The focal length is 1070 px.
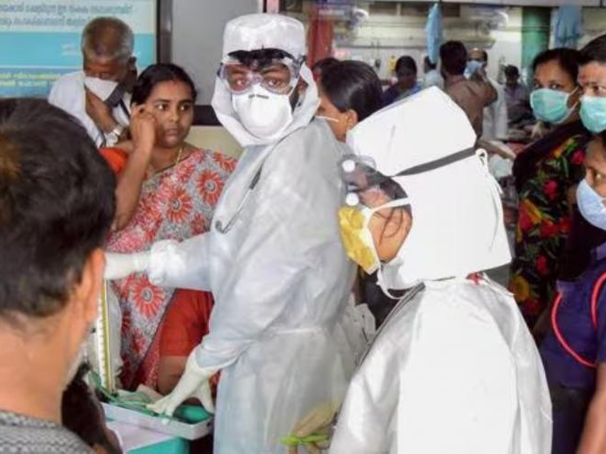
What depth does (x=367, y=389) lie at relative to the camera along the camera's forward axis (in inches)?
73.5

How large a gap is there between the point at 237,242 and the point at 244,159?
27 cm

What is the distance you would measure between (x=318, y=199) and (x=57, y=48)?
286 centimetres

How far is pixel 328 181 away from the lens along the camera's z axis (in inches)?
103

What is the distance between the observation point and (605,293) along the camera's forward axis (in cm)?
237

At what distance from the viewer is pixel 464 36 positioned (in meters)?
8.54

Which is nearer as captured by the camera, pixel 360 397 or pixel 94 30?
pixel 360 397

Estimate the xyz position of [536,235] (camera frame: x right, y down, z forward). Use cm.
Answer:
(74, 3, 341)

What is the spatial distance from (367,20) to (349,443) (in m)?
6.84

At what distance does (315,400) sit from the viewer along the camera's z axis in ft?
8.57

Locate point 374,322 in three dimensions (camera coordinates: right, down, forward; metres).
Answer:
(0.21, 0.29, 3.20)

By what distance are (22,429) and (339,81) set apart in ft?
8.63

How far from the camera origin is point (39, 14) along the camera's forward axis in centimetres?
505

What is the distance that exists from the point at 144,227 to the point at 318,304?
0.75 m

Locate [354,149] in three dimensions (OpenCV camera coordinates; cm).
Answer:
(10, -15, 205)

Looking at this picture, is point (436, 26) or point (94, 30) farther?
point (436, 26)

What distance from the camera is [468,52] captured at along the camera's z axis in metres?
8.46

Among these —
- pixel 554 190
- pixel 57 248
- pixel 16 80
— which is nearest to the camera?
pixel 57 248

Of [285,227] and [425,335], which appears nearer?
[425,335]

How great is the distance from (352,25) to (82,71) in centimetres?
440

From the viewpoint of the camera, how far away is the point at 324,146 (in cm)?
268

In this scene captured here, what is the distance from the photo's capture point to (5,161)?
1.02 m

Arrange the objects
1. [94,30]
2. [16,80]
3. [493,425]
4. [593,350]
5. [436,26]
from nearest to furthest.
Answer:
[493,425] < [593,350] < [94,30] < [16,80] < [436,26]
